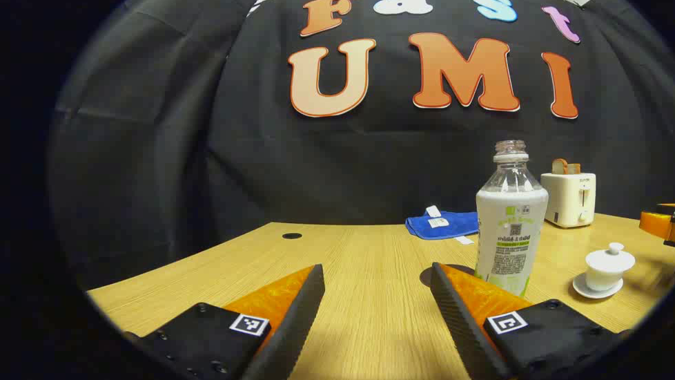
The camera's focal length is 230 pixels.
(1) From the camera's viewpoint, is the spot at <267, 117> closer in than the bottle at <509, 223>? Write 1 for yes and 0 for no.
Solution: 0
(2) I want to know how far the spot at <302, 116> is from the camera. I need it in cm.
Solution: Around 69.5cm.
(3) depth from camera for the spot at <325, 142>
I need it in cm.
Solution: Around 69.2cm.
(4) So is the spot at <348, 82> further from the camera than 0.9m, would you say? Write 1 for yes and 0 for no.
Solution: 0
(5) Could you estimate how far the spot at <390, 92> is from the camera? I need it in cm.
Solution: Around 60.7cm.
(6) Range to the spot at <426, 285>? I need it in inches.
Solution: Around 11.6in.
